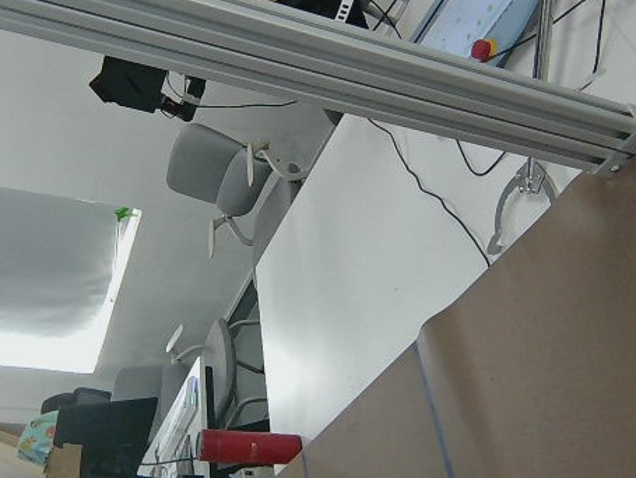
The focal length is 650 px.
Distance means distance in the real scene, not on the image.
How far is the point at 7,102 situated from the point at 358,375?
7.304 ft

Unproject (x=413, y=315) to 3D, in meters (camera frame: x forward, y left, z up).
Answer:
(1.103, -0.158, -0.127)

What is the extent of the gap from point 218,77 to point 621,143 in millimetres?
363

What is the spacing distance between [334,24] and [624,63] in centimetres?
45.8

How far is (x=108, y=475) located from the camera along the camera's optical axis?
7.032 feet

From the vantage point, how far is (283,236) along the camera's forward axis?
5.643 feet

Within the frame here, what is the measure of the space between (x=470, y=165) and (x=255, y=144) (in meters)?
1.68

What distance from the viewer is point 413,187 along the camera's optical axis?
1.16 m

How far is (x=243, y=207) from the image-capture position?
9.227 ft

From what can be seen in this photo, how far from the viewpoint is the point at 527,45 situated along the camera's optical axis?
926 millimetres

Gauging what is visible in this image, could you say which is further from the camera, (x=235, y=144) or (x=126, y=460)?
(x=235, y=144)

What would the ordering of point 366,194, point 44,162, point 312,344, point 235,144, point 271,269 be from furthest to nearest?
point 44,162 → point 235,144 → point 271,269 → point 312,344 → point 366,194

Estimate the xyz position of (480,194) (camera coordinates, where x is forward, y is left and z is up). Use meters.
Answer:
(0.985, -0.242, 0.066)

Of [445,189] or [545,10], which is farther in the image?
[445,189]

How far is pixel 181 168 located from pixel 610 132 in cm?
233.0

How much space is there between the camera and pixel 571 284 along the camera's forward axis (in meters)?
0.66

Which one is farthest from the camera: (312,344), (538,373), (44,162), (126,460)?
(44,162)

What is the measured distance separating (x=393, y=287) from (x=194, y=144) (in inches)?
65.32

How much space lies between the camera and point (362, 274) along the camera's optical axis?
1.29 metres

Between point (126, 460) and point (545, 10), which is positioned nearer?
point (545, 10)

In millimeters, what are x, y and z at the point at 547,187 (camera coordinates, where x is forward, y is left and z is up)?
(846, -292, 66)

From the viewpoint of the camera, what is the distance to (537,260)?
70.7cm

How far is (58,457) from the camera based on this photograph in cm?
207.9
